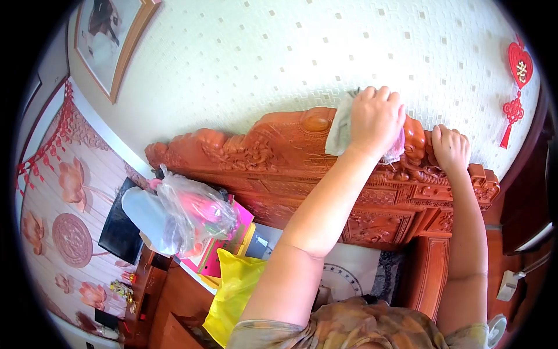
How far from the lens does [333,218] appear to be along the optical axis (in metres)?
0.248

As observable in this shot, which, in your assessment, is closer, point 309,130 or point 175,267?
point 309,130

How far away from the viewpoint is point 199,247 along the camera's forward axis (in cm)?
67.3

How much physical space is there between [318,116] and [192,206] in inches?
25.55

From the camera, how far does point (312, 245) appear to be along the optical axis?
24.8 centimetres

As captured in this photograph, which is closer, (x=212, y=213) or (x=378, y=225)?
(x=378, y=225)

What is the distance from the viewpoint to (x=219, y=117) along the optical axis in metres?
0.560

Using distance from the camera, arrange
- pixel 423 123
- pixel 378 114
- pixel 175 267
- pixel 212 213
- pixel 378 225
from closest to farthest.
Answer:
pixel 378 114 < pixel 423 123 < pixel 378 225 < pixel 212 213 < pixel 175 267

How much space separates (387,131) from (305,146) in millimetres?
188

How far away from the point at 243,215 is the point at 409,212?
71.3cm

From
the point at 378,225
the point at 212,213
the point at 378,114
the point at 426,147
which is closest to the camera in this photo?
the point at 378,114

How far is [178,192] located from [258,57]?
67.2cm

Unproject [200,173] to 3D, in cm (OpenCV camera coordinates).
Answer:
(-43.2, -4.0, 79.8)

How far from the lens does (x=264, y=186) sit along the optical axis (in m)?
0.639

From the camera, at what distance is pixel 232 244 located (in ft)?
2.622

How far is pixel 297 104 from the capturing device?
0.415 m

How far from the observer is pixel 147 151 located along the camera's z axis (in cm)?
92.9

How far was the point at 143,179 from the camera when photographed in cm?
182.9

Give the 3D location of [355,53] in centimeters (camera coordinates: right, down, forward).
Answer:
(12.3, -23.6, 25.0)

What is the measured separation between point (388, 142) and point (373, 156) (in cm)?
3.5

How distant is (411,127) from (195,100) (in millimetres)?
628

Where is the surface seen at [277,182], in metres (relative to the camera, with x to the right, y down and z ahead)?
(-0.034, 0.004, 0.574)

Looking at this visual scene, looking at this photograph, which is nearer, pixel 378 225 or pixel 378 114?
pixel 378 114
